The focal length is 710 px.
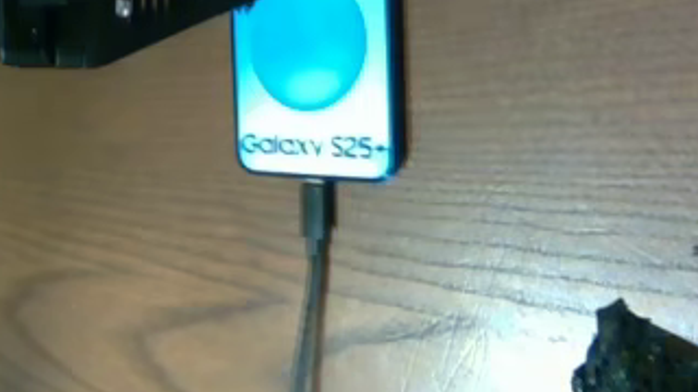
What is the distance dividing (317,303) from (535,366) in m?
0.09

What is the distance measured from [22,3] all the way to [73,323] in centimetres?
24.6

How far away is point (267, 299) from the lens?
0.33 metres

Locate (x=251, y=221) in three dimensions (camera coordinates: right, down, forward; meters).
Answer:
(-0.045, 0.011, 0.323)

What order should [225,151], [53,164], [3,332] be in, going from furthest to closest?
[3,332] > [53,164] > [225,151]

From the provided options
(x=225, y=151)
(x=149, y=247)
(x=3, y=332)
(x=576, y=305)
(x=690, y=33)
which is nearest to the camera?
(x=690, y=33)

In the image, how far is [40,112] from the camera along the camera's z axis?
0.38m

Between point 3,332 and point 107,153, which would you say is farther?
point 3,332

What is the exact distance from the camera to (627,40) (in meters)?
0.24

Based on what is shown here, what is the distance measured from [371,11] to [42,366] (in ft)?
0.99

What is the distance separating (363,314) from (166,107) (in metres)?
0.13

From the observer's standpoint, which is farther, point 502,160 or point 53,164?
point 53,164

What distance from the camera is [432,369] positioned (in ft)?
0.96

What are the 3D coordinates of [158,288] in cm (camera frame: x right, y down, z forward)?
(-9.8, 4.8, 35.8)

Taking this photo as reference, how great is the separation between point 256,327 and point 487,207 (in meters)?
0.12

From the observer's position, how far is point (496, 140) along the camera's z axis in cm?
26.6

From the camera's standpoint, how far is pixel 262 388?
13.28 inches

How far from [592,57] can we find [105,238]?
25.3 cm

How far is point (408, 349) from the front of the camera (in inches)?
11.73

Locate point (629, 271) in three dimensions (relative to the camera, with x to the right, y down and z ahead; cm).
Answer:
(8.9, 2.4, 25.5)

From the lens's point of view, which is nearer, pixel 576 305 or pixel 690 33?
pixel 690 33

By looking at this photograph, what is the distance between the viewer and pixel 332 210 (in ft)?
0.99

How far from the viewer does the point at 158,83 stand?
335mm
